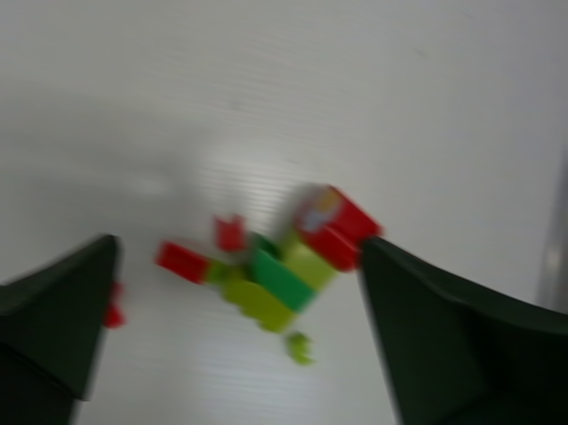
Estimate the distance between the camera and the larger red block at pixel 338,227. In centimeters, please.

24 cm

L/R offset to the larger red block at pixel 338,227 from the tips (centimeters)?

right 6 cm

